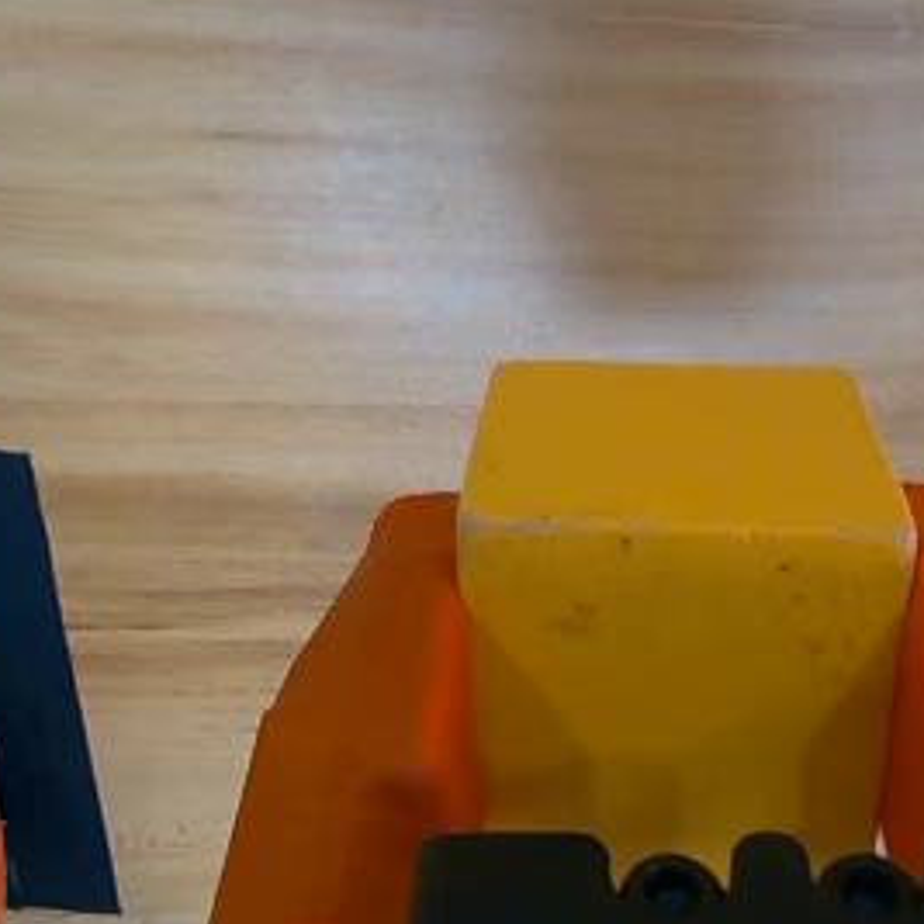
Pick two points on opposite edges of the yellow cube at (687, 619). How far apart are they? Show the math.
Real size ≈ 3.8 cm
Endpoints: (472, 619), (901, 619)
Size in the image = 901 − 472 = 429 px
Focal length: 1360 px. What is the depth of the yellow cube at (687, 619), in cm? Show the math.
Depth = focal length × real size ÷ size in the image = 1360 × 3.8 ÷ 429 = 12.0 cm
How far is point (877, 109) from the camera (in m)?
0.195
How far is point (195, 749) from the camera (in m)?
0.249
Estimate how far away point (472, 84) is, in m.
0.195
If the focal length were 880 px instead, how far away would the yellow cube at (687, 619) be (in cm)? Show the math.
Depth = focal length × real size ÷ size in the image = 880 × 3.8 ÷ 429 = 7.8 cm
